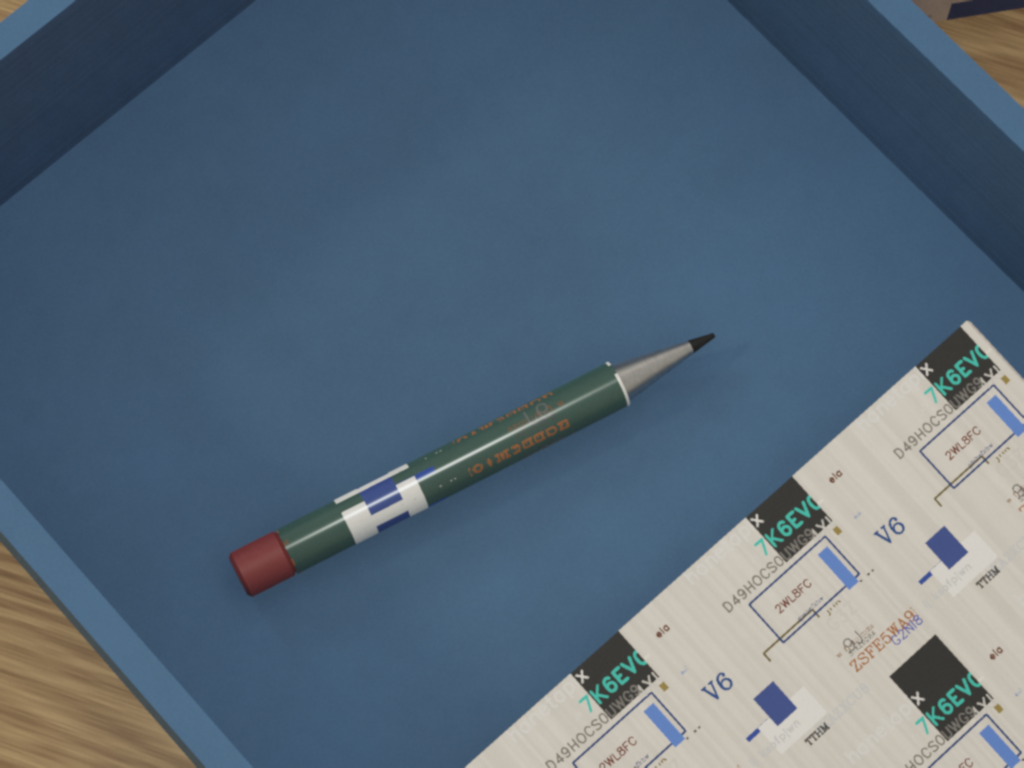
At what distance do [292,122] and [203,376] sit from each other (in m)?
0.078

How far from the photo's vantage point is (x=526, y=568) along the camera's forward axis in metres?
0.750

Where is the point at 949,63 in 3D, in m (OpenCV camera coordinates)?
(0.111, -0.081, 0.714)

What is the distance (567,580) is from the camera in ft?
2.456

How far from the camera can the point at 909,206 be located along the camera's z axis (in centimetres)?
77.9

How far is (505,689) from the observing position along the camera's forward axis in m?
0.740

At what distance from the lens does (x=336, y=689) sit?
0.741 m

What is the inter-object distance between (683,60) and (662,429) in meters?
0.108

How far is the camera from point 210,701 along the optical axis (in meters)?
0.740

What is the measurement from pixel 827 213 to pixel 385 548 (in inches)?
6.04

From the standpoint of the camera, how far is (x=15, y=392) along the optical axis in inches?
30.21

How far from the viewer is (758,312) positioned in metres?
0.771

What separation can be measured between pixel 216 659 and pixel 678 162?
0.187 metres

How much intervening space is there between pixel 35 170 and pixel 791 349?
0.703 feet

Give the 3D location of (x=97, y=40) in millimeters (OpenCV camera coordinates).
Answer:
(-110, -91, 749)

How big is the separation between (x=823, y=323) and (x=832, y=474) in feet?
0.341

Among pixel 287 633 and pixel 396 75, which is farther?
pixel 396 75

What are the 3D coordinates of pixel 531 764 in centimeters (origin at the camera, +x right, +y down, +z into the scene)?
(0.5, 8.8, 65.4)

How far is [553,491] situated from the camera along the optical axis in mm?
756
